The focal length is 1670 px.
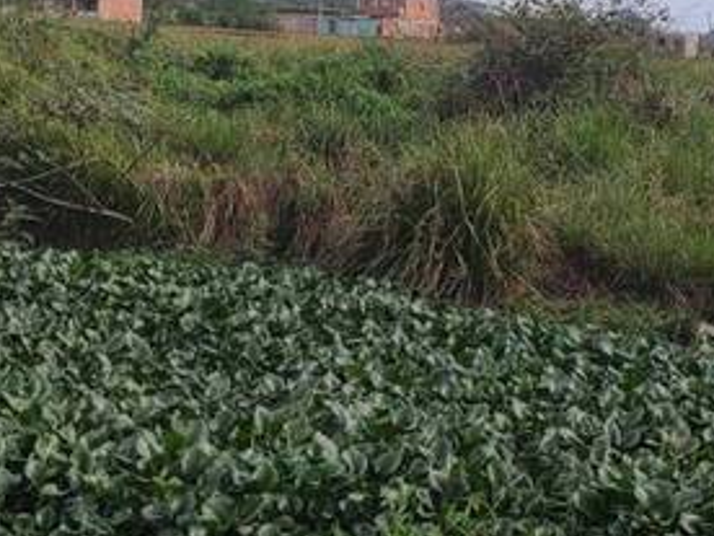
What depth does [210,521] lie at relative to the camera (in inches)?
186

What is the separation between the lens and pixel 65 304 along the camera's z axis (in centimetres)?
814

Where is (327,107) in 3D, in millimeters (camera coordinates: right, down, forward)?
(-248, -1339, 13888)

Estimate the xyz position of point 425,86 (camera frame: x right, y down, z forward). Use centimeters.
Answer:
(62, -162, 1491)

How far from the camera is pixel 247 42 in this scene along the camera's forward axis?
58.0ft

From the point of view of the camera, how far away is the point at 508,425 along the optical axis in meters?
5.91

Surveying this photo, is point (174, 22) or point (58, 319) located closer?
point (58, 319)

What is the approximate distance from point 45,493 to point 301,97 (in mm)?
9669

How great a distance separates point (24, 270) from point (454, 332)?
96.0 inches

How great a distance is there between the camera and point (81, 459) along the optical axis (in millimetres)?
5087

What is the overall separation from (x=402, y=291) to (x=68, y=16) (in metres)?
7.30

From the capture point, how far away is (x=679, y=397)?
664 centimetres

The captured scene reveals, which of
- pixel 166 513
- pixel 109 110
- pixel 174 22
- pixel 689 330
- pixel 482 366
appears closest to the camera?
pixel 166 513

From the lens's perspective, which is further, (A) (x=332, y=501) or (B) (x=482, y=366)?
(B) (x=482, y=366)

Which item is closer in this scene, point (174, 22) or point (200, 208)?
point (200, 208)

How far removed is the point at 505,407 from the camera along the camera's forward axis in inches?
247

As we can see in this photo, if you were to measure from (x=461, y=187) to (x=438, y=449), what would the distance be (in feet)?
17.9

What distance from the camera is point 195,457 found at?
5046 mm

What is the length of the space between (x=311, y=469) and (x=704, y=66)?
11.0m

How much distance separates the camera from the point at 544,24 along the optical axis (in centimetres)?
1433

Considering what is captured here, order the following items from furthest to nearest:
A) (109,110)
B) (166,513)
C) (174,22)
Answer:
(174,22) > (109,110) > (166,513)

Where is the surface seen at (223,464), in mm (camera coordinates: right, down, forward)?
(-395, 584, 4982)

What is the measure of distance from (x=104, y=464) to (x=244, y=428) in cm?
60
